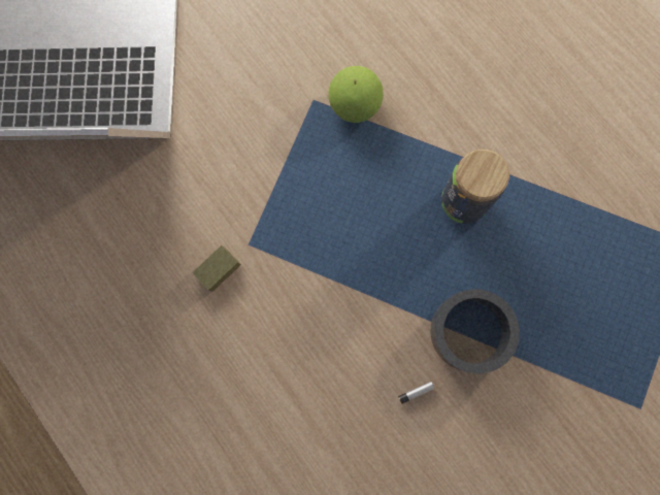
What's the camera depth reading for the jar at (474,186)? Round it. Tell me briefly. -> In camera coordinates, the jar at (474,186) has a depth of 64 cm.
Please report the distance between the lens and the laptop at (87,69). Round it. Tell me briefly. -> The estimated depth of the laptop at (87,69) from the camera is 81 cm.
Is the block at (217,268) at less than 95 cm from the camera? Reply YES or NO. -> YES
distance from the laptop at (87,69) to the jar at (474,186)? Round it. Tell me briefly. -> The estimated distance from the jar at (474,186) to the laptop at (87,69) is 54 cm.
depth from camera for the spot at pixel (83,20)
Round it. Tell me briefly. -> Looking through the camera, the spot at pixel (83,20) is about 82 cm away.
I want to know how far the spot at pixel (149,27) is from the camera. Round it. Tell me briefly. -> The distance from the camera to the spot at pixel (149,27) is 82 cm.
